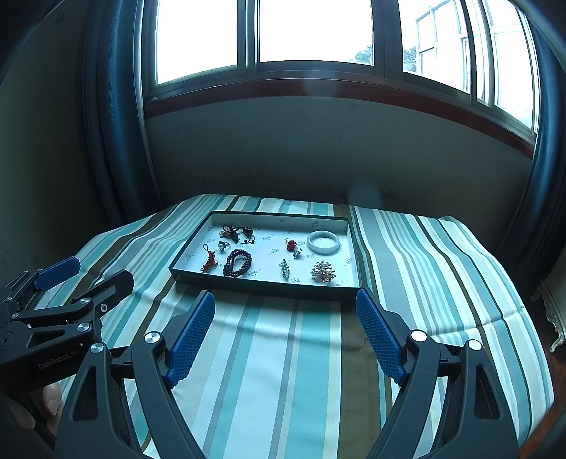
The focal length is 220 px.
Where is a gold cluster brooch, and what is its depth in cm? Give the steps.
Position in the image: (323, 272)
Edges: (314, 265), (332, 280)
Span in pixels = sqrt((332 - 314)**2 + (280 - 265)**2) = 23 px
True span ~ 4.1 cm
Depth = focal length * true span / span in pixels = 220 * 4.1 / 23 = 39.2 cm
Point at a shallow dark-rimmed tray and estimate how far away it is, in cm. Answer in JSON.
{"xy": [262, 288], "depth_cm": 33.3}
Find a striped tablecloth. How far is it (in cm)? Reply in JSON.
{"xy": [283, 371], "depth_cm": 23.8}
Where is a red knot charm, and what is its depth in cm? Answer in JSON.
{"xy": [209, 264], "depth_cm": 38.7}
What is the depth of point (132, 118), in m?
0.649
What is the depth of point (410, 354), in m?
0.067
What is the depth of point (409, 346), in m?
0.069
